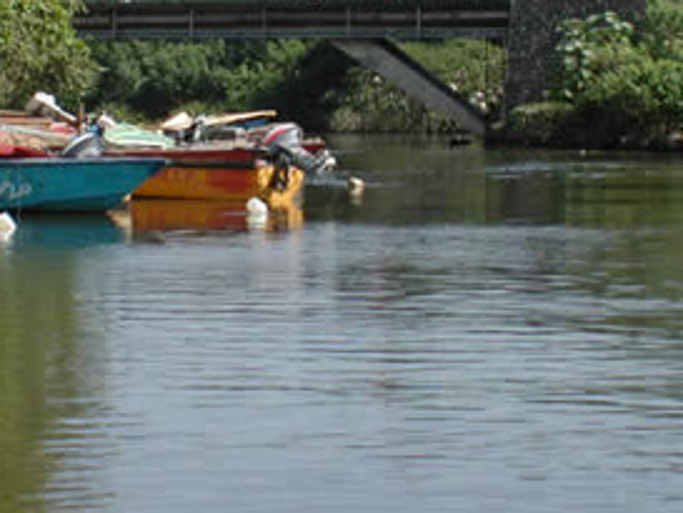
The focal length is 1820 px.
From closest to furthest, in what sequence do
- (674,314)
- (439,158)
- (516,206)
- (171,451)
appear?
(171,451), (674,314), (516,206), (439,158)

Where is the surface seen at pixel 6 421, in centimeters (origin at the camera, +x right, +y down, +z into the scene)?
(-206, 102, 1111)

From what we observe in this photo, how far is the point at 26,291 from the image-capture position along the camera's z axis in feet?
59.0

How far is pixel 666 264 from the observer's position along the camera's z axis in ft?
70.6

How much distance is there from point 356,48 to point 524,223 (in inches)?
1730

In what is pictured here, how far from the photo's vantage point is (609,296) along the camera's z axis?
59.7 ft

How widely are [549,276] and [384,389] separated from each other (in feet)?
25.6

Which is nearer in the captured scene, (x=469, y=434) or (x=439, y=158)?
(x=469, y=434)

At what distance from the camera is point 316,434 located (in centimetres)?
1094

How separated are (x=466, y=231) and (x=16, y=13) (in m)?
17.7

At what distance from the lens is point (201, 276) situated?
782 inches

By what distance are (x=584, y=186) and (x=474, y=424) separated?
89.4 ft

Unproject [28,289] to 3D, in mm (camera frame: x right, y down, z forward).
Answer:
(-3150, 335, 18189)

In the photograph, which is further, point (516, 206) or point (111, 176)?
point (516, 206)

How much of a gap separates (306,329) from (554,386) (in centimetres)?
339

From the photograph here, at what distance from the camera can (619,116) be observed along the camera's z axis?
61.1m

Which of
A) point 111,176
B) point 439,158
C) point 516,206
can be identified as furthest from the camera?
point 439,158

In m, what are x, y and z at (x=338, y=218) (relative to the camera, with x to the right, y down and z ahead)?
(-0.04, -0.60, 29.15)

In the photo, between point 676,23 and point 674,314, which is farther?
point 676,23

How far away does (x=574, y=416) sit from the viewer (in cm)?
1162

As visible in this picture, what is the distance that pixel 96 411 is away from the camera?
1154 centimetres

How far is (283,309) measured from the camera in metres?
17.0

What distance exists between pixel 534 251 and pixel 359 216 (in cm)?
698
